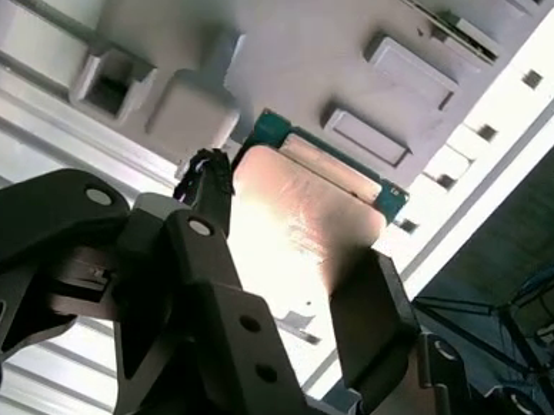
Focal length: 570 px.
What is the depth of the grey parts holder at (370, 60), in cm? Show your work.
Physical span ≈ 22.0 cm
Edge pixels: (136, 59), (510, 59)
Span in the image = 510 − 136 = 374 px
Depth = focal length × physical span / span in the image = 570 × 22.0 / 374 = 33.5 cm
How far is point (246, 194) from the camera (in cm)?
14.9
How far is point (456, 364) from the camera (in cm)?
11.7
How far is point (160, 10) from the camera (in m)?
0.32
